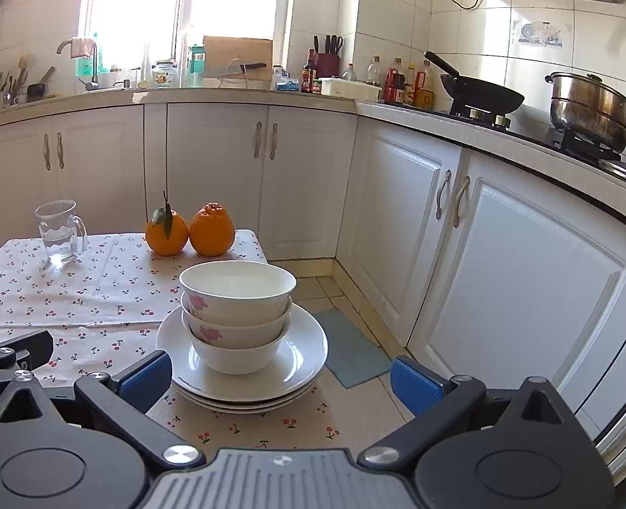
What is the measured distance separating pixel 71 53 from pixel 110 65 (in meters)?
0.293

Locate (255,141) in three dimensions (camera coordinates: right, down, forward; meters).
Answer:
(-0.215, -0.442, 1.256)

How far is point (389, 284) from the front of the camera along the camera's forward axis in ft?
3.934

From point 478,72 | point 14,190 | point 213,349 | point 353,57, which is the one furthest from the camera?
point 353,57

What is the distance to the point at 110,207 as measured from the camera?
1162 mm

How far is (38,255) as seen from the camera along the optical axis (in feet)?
1.612

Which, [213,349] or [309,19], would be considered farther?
[309,19]

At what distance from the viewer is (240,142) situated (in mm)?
1240

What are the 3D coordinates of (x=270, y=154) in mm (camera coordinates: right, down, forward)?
(-164, -398, 1301)

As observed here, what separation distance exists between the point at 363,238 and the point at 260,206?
1.456ft

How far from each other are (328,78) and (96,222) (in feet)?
3.661

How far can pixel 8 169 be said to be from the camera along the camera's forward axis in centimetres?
90.8

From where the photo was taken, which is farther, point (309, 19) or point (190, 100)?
point (309, 19)

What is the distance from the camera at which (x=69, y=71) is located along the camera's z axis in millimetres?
1187

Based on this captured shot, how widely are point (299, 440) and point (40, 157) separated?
52.96 inches

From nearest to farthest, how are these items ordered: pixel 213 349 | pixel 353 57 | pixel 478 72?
pixel 213 349
pixel 478 72
pixel 353 57

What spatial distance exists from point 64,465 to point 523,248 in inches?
32.28

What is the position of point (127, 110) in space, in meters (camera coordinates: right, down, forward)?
(-0.660, -0.539, 1.027)

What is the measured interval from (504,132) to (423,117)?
289mm

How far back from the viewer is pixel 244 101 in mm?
1136

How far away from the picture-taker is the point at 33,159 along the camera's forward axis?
3.096ft

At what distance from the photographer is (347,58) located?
4.858 feet

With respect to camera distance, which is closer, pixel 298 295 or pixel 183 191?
pixel 183 191
